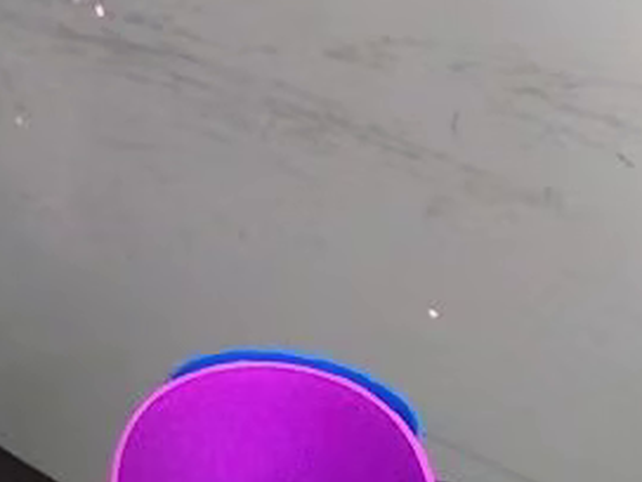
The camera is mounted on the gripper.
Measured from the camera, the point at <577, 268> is 585 millimeters away.
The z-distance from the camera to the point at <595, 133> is 559 millimeters.
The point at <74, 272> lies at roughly 811 millimeters from the camera.
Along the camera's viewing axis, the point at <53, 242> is 816 millimeters out.
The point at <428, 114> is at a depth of 608 millimeters.
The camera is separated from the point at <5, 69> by 793 millimeters.
